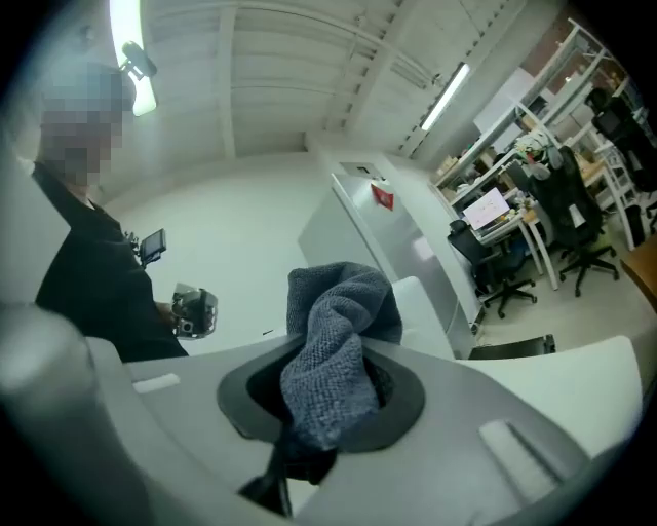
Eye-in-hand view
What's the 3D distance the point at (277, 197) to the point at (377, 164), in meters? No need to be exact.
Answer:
Somewhere around 1.15 m.
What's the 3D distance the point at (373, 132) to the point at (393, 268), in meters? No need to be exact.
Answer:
Somewhere around 2.42 m.
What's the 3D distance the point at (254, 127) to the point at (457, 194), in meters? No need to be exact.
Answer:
Somewhere around 2.88 m.
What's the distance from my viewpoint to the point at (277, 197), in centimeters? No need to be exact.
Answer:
Its depth is about 124 cm.
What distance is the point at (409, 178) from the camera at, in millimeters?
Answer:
Roughly 2029 mm.
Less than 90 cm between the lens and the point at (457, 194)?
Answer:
no
